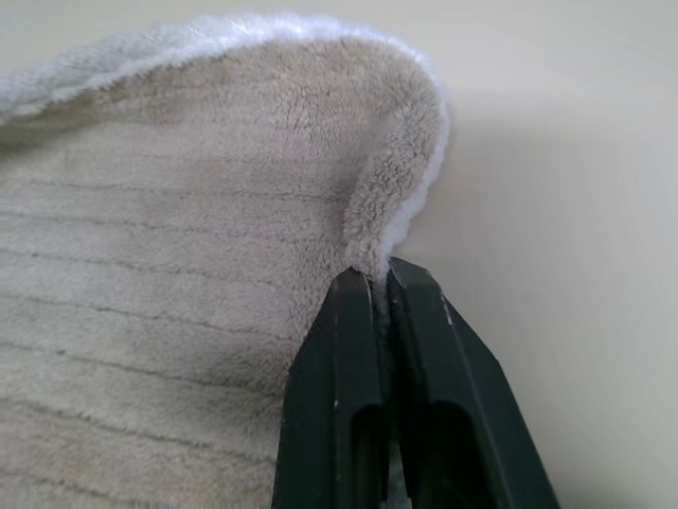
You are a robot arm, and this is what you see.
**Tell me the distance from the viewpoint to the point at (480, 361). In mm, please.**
64mm.

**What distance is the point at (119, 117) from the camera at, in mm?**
123mm.

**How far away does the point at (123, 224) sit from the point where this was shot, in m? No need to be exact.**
0.11m.

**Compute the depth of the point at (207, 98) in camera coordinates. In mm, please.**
118mm.

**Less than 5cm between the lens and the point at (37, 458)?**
No.

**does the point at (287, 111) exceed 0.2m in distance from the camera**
No.

